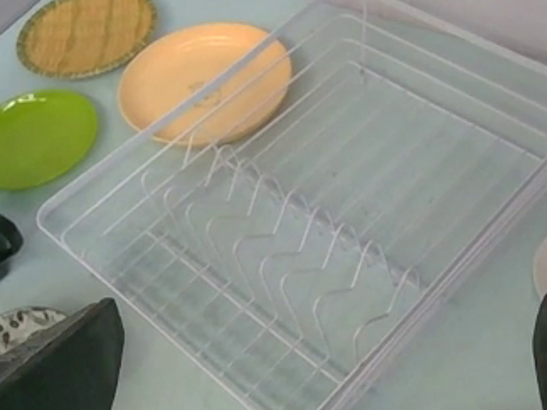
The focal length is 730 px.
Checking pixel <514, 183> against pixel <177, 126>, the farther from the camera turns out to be pixel <177, 126>.
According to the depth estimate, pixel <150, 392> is 63.1 cm from the camera.
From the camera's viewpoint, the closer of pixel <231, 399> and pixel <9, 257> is pixel <231, 399>.
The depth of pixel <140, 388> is 63.4 cm.
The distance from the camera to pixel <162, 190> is 77.4 cm.
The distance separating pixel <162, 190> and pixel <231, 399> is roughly 25.3 cm.
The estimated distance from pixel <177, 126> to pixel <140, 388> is 31.3 cm.
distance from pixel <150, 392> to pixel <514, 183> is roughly 39.7 cm
